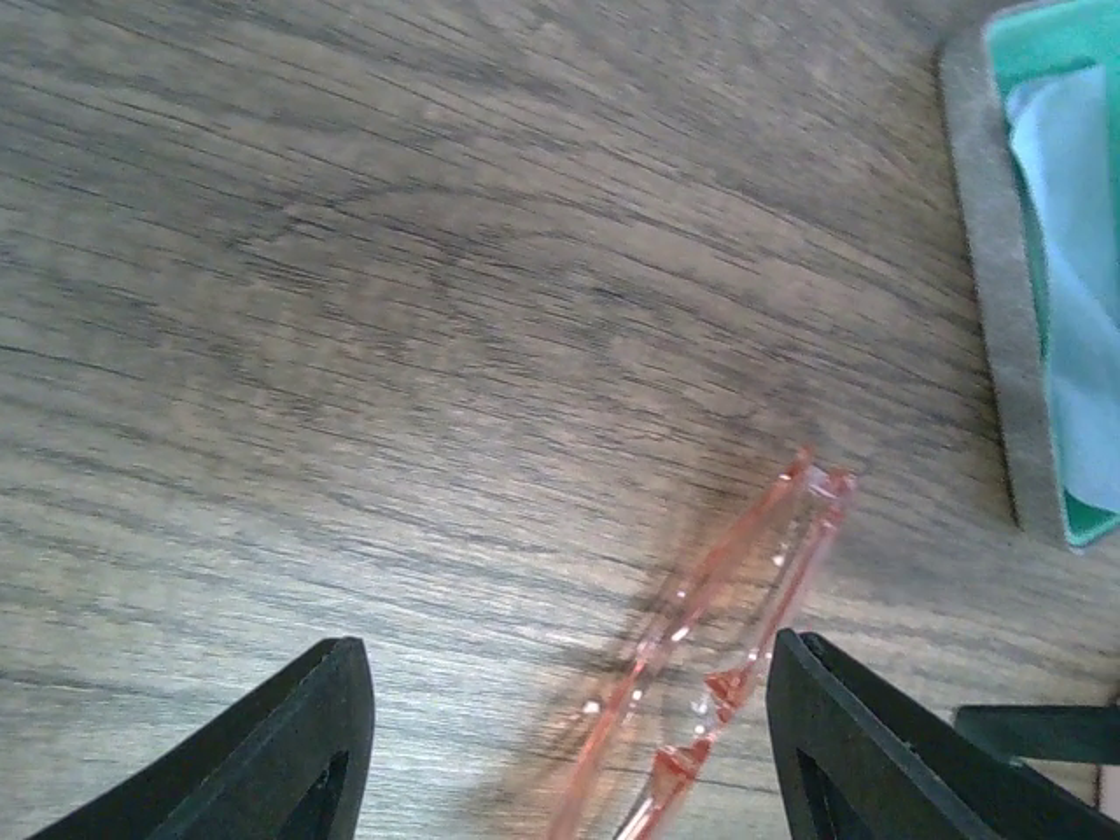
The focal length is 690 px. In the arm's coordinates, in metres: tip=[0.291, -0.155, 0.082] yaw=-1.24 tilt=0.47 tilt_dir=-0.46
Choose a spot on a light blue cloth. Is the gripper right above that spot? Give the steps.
Light blue cloth: at (1056, 112)
Spot straight below the gripper: (465, 538)
Gap right in the image ≈ 0.157 m
Gap up in the image ≈ 0.107 m
Image right, in the arm's axes = (cos(yaw), sin(yaw)) = (cos(-1.24), sin(-1.24)) = (0.325, -0.946)
Image up, in the arm's axes = (-sin(yaw), cos(yaw)) = (0.946, 0.325)
Move = gap right · image right + gap up · image up = 0.157 · (0.325, -0.946) + 0.107 · (0.946, 0.325) = (0.152, -0.114) m
New position = tip + move = (0.291, -0.155) + (0.152, -0.114) = (0.443, -0.269) m
Distance to move = √(0.152² + (-0.114)²) = 0.190 m
Lined up (within 0.02 m)? 0.190 ≥ 0.02, so no
